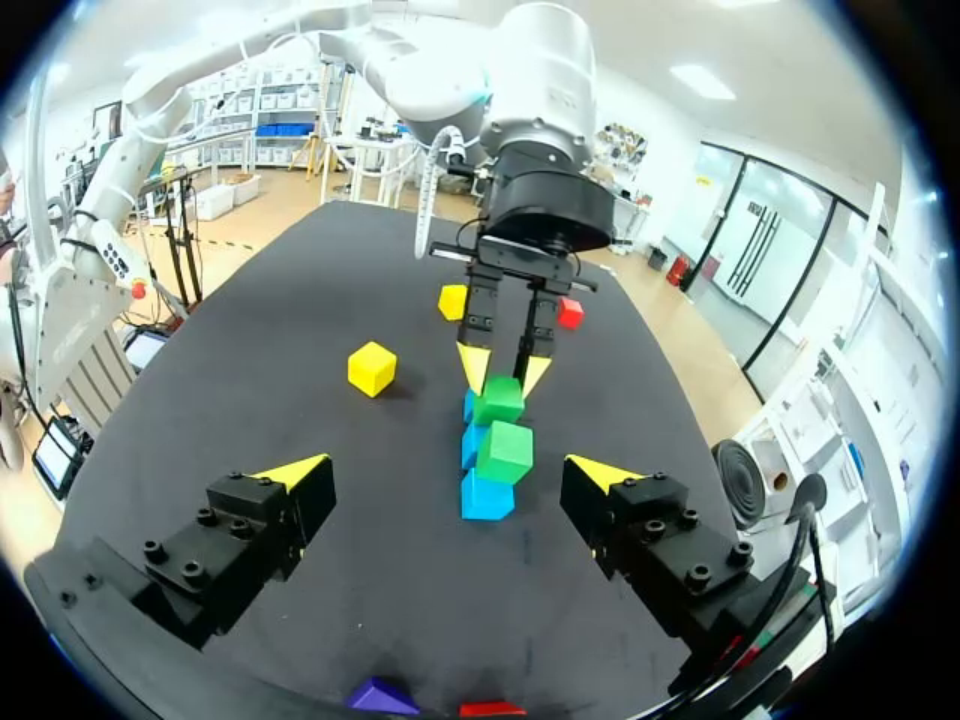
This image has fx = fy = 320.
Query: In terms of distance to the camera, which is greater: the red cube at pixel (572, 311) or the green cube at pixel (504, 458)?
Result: the red cube
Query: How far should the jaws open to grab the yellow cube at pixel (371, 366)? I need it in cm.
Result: 3.9 cm
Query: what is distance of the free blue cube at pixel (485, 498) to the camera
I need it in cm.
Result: 19.3 cm
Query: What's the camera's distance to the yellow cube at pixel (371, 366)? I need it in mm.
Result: 254 mm
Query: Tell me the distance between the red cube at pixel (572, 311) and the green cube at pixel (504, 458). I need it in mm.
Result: 296 mm
